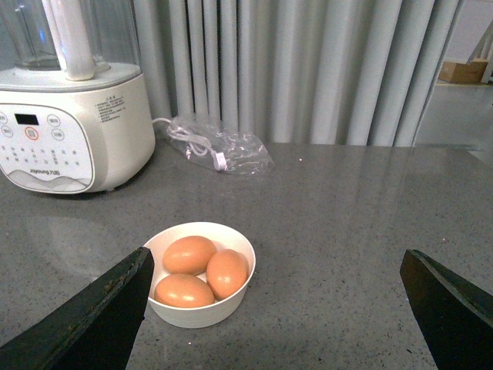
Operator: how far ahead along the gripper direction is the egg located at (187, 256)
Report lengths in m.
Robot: 0.167 m ahead.
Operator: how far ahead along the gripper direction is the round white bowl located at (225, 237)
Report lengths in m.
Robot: 0.200 m ahead.
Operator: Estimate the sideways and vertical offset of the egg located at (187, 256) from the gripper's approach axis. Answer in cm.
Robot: It's 7.1 cm left and 15.3 cm down in the gripper's frame.
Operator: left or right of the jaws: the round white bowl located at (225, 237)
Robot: My answer: left.
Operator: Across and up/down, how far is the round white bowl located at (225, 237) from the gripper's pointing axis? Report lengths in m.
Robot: It's 0.033 m left and 0.154 m down.
